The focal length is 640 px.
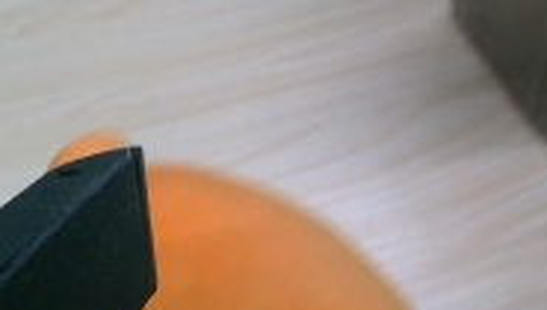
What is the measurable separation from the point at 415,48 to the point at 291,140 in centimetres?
8.4

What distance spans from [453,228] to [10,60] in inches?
9.27

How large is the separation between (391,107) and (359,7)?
0.07 meters

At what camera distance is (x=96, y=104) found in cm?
32.0

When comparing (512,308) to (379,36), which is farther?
(379,36)

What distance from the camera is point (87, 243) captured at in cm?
8.1

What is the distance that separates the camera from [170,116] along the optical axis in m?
0.31

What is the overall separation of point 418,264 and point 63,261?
0.19 meters

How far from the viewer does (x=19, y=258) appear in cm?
6.9

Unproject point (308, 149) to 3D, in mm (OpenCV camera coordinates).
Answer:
(17, -3, 287)

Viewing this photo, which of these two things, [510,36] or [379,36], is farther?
[379,36]

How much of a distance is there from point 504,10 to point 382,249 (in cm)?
11.5

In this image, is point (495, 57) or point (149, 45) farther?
point (149, 45)

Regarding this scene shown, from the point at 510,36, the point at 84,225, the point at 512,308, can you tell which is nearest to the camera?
the point at 84,225

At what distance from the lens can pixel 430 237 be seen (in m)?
0.25

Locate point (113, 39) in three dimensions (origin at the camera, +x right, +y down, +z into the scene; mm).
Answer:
(-79, -59, 348)

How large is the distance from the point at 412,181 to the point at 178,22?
15.8 centimetres

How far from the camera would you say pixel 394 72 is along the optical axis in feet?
1.02

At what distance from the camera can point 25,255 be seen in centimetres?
7.0

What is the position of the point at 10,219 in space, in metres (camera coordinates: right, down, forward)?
(-0.028, 0.007, 0.078)

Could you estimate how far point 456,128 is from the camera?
0.28 metres

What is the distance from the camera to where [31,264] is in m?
0.07

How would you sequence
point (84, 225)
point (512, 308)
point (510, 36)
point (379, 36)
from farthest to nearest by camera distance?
point (379, 36) > point (510, 36) > point (512, 308) > point (84, 225)
